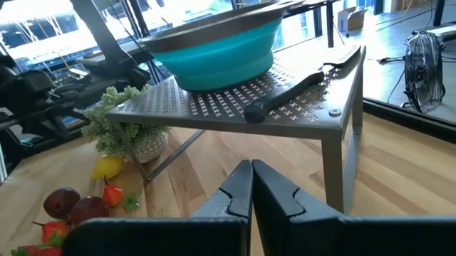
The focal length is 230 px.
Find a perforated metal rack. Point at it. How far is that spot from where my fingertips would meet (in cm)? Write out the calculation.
Where the fingertips would meet: at (254, 167), depth: about 10.9 cm
Perforated metal rack: at (312, 117), depth: about 18.7 cm
Ahead = object depth - fingertip depth = 18.7 - 10.9 = 7.8 cm
Right of the fingertips: about 5.5 cm
Down from the fingertips: about -2.7 cm
Total distance = sqrt(ahead^2 + right^2 + down^2) = sqrt(7.8^2 + 5.5^2 + (-2.7)^2) = 9.9 cm
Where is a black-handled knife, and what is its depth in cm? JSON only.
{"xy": [258, 109], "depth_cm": 20.0}
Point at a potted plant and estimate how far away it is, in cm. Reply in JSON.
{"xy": [147, 136], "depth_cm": 40.0}
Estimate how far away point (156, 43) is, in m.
0.247
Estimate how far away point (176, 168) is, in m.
0.414
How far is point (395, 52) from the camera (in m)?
2.897
